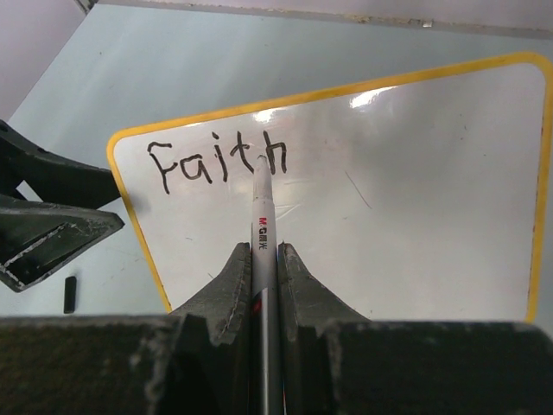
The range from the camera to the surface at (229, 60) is 0.532 metres.
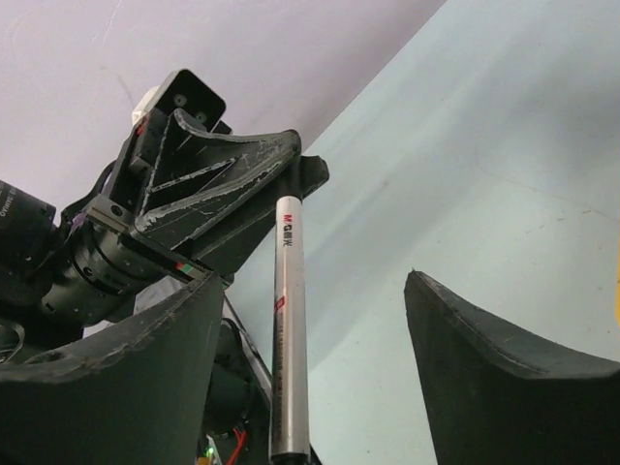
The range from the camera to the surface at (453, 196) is 0.423 metres.
